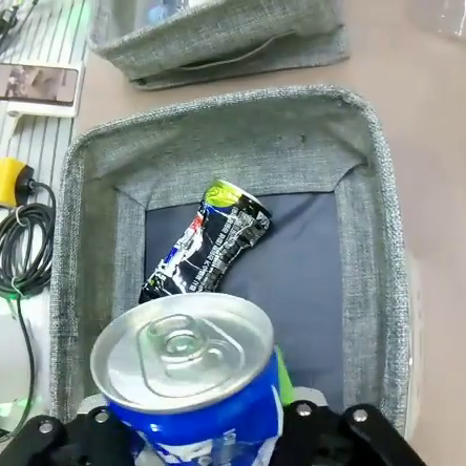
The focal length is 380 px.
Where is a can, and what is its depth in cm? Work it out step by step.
Pixel: (186, 364)
Edges: (107, 400), (279, 384)
Size in the image = √((279 - 107)² + (400 - 384)²) = 173 px
True size ≈ 4.7 cm
Distance from the camera = focal length · true size / size in the image = 380 · 4.7 / 173 = 10.3 cm
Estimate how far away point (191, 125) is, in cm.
25.5
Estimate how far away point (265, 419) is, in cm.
9.2
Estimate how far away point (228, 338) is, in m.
0.105
